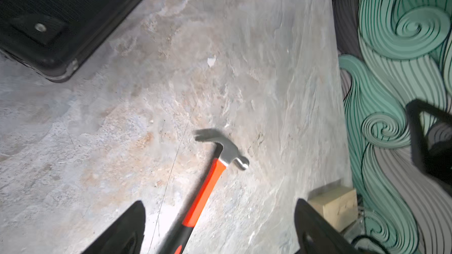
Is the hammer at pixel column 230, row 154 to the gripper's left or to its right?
Right.
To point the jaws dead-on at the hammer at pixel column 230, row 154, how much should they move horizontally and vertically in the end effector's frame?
Right 1.9 cm, down 10.8 cm.
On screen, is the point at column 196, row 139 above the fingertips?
Yes.
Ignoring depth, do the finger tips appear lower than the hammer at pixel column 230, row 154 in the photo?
Yes.
